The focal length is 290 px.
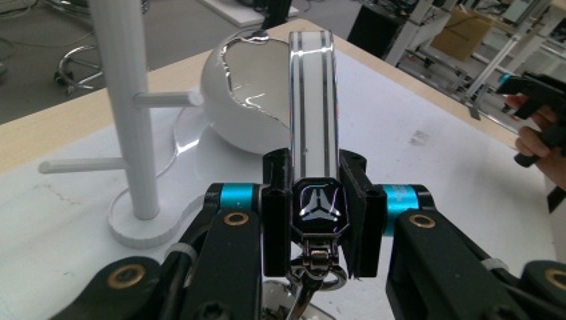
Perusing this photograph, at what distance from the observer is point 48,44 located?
134.3cm

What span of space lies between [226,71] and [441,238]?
22.9 cm

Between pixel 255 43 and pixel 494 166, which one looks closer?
pixel 255 43

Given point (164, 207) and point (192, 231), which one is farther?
point (164, 207)

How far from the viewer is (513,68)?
265.3 centimetres

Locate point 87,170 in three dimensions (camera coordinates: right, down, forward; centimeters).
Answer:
(-11.2, 0.6, 16.4)

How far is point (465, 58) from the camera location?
2627 mm

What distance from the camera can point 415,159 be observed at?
419 millimetres

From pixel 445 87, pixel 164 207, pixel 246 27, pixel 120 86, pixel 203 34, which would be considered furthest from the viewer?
pixel 445 87

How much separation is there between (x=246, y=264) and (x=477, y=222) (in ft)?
1.329

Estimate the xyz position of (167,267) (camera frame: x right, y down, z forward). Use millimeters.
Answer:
(-24, 23, 61)

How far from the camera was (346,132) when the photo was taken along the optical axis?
419 mm

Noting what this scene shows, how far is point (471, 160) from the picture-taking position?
0.459 meters

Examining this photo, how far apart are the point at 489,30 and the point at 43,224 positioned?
320.5cm

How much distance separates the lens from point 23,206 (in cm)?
23.5

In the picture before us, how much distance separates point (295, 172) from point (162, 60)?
5.278 ft

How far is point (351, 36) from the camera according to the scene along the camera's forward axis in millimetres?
2053

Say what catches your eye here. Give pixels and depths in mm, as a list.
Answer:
- white strap (311,100): 108 mm
